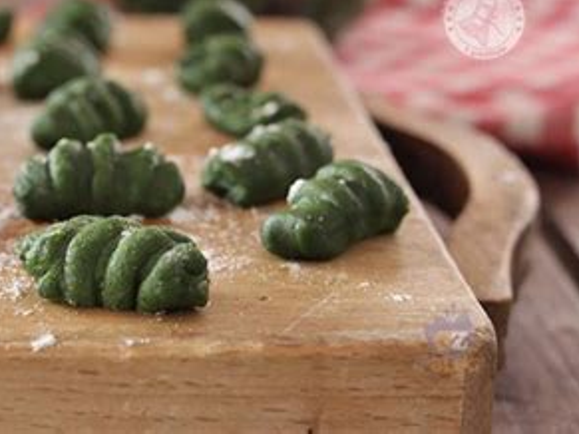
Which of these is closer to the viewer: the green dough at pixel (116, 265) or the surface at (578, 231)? The green dough at pixel (116, 265).
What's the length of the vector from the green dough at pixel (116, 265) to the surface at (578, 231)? 19.9 cm.
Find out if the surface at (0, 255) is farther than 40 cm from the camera Yes.
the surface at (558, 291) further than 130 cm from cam No.
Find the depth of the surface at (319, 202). 59.2 cm.
